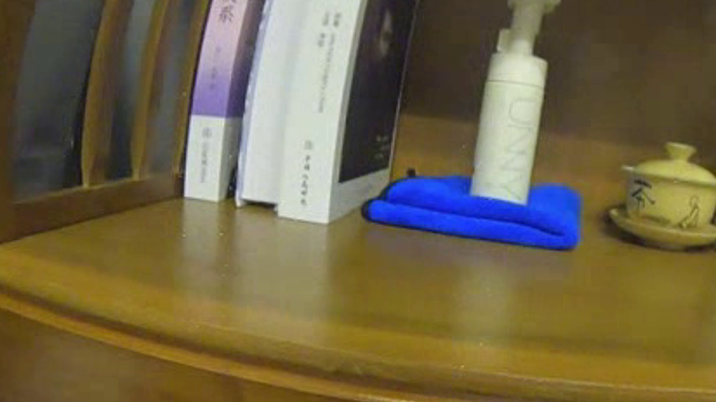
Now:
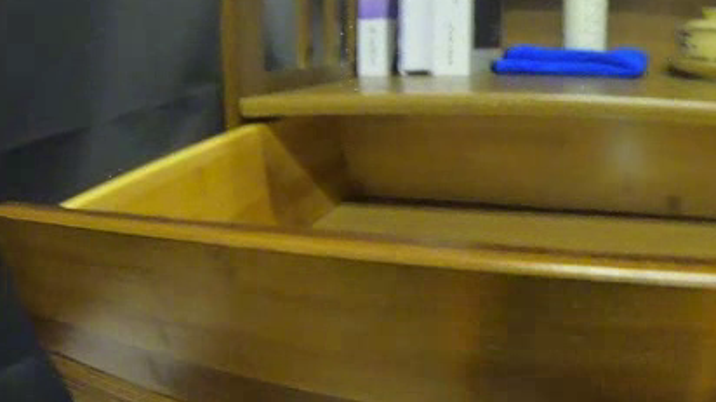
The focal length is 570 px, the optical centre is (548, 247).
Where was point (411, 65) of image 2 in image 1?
[251, 192]
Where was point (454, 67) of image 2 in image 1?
[308, 208]
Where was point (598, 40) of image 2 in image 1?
[520, 181]
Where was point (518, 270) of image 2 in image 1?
moved
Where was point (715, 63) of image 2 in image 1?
[676, 229]
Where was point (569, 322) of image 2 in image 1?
moved
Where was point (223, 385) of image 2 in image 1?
moved
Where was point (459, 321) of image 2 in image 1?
moved
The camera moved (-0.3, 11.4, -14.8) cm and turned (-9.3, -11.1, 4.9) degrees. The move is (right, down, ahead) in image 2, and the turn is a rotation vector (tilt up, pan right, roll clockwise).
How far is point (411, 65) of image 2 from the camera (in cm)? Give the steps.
Same point in image 1: (251, 192)
Lens distortion: too large to triangulate
Estimated depth ≈ 49.7 cm
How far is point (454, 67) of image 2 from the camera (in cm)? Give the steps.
Same point in image 1: (308, 208)
Lens distortion: too large to triangulate
Estimated depth ≈ 48.4 cm
